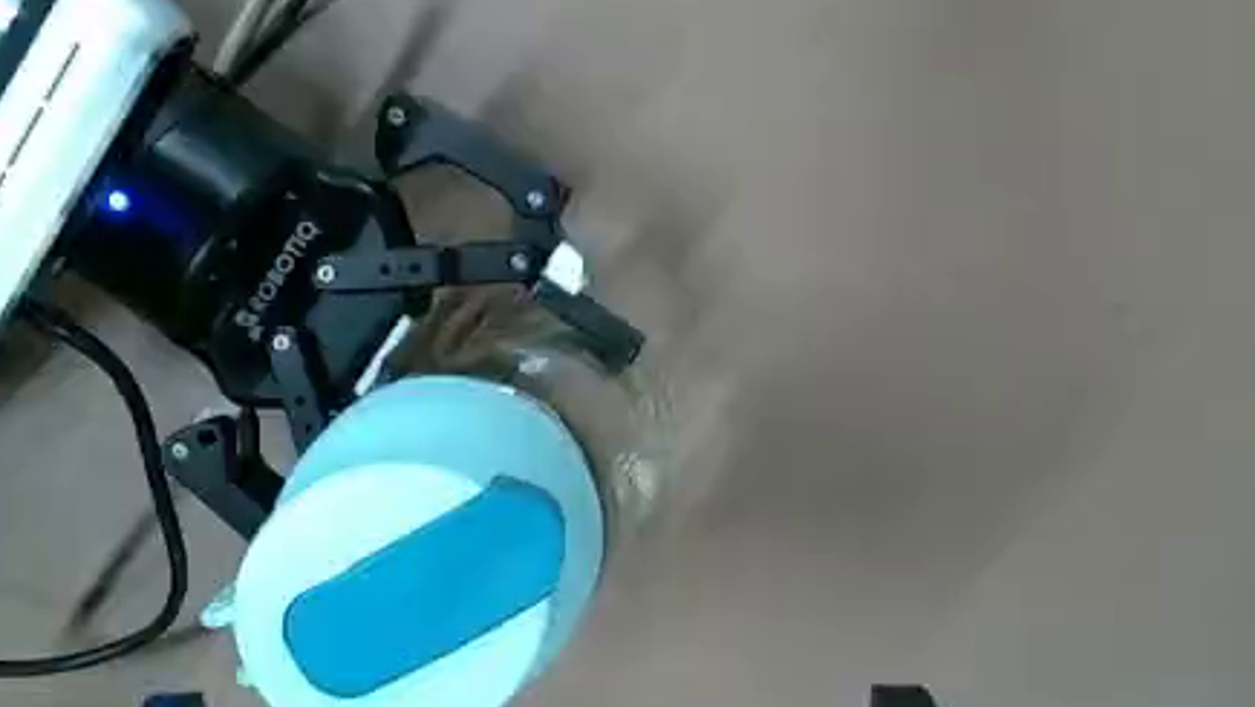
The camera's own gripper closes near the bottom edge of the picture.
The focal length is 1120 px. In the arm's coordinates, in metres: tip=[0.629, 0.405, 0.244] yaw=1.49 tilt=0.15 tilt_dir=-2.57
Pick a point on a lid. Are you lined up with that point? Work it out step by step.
Lid: at (422, 564)
Spot straight below the gripper: (602, 576)
Error right in the picture ≈ -0.028 m
Error up in the picture ≈ 0.010 m
Picture right, in the arm's axes = (cos(yaw), sin(yaw)) = (cos(1.49), sin(1.49)) = (0.081, 0.997)
Picture up, in the arm's axes = (-sin(yaw), cos(yaw)) = (-0.997, 0.081)
Move = error right · picture right + error up · picture up = -0.028 · (0.081, 0.997) + 0.010 · (-0.997, 0.081) = (-0.012, -0.027) m
Target = tip + move = (0.629, 0.405) + (-0.012, -0.027) = (0.617, 0.378) m
Length of the move = √((-0.012)² + (-0.027)²) = 0.030 m
Lined up (within 0.02 m)? 0.030 ≥ 0.02, so no
